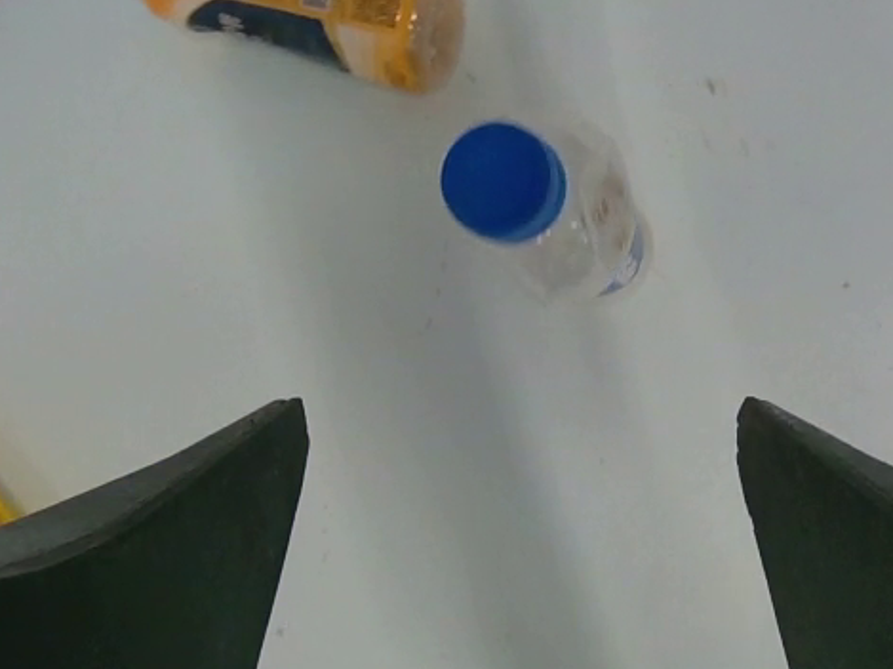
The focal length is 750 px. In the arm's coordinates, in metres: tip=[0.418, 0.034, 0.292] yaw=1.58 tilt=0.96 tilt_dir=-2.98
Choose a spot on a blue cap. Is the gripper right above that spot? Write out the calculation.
Blue cap: at (501, 174)
Going straight down, the gripper lands at: (633, 387)
Offset right in the picture: about -0.012 m
Offset up in the picture: about 0.059 m
Picture right, in the arm's axes = (cos(yaw), sin(yaw)) = (cos(1.58), sin(1.58)) = (-0.009, 1.000)
Picture up, in the arm's axes = (-sin(yaw), cos(yaw)) = (-1.000, -0.009)
Move = offset right * picture right + offset up * picture up = -0.012 * (-0.009, 1.000) + 0.059 * (-1.000, -0.009) = (-0.059, -0.013) m
Goal = tip + move = (0.418, 0.034) + (-0.059, -0.013) = (0.359, 0.021) m
Length of the move = sqrt((-0.059)^2 + (-0.013)^2) = 0.060 m
Lined up (within 0.02 m)? 0.060 >= 0.02, so no
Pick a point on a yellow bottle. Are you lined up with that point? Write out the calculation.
Yellow bottle: at (377, 18)
Going straight down, the gripper lands at: (633, 387)
Offset right in the picture: about -0.117 m
Offset up in the picture: about 0.187 m
Picture right, in the arm's axes = (cos(yaw), sin(yaw)) = (cos(1.58), sin(1.58)) = (-0.009, 1.000)
Picture up, in the arm's axes = (-sin(yaw), cos(yaw)) = (-1.000, -0.009)
Move = offset right * picture right + offset up * picture up = -0.117 * (-0.009, 1.000) + 0.187 * (-1.000, -0.009) = (-0.186, -0.119) m
Goal = tip + move = (0.418, 0.034) + (-0.186, -0.119) = (0.232, -0.085) m
Length of the move = sqrt((-0.186)^2 + (-0.119)^2) = 0.221 m
Lined up (within 0.02 m)? 0.221 >= 0.02, so no
